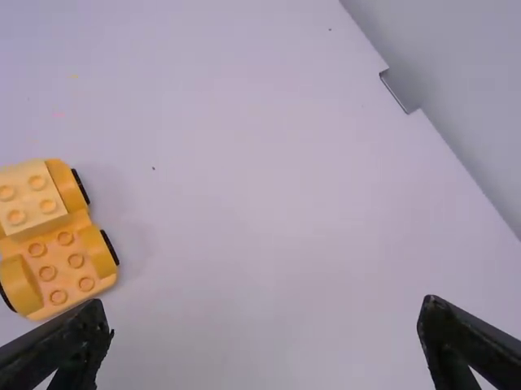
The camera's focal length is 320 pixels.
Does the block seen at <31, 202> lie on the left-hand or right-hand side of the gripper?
Left, I think.
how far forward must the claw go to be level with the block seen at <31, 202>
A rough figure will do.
0.09 metres from the fingertips.
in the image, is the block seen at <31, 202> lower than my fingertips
No.
